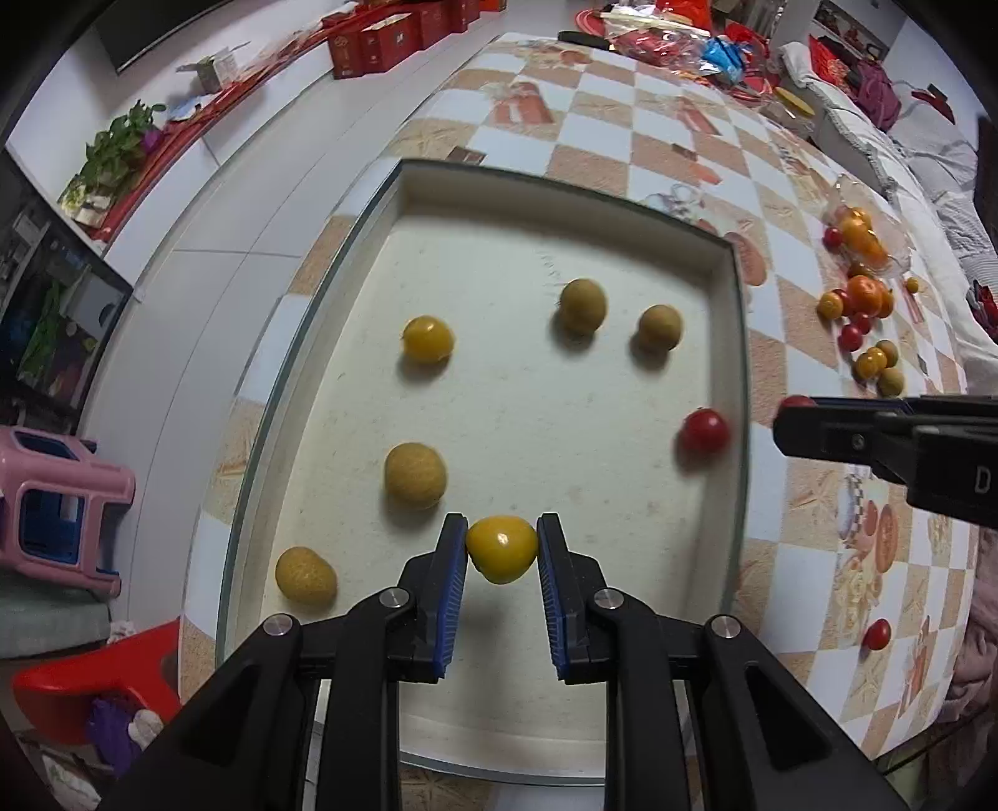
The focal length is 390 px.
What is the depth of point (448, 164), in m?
0.18
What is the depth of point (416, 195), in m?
0.21
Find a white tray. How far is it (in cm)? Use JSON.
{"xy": [538, 423], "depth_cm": 17.8}
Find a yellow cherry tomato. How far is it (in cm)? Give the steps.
Position in the image: (500, 544)
Opposite edges: (472, 562), (535, 531)
Size in the image = √((535 − 472)² + (562 − 531)²) = 70 px
Actual size ≈ 2.1 cm
Distance from the camera = focal length × actual size ÷ size in the image = 390 × 2.1 ÷ 70 = 11.7 cm
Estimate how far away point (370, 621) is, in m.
0.07
